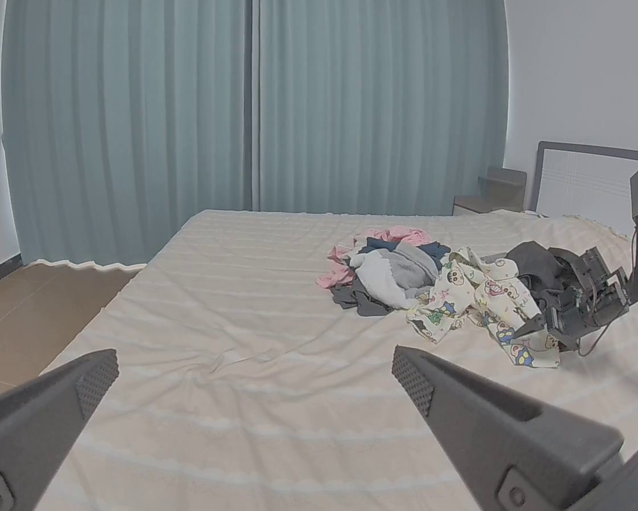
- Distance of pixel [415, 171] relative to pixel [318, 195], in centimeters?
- roughly 62.2 cm
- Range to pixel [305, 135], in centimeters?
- roughly 153.4 cm
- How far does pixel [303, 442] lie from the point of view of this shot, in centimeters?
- roughly 36.1 cm
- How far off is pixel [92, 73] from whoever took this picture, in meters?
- roughly 1.100 m
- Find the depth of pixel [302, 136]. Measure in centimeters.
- roughly 153.2 cm
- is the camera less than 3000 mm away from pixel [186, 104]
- yes
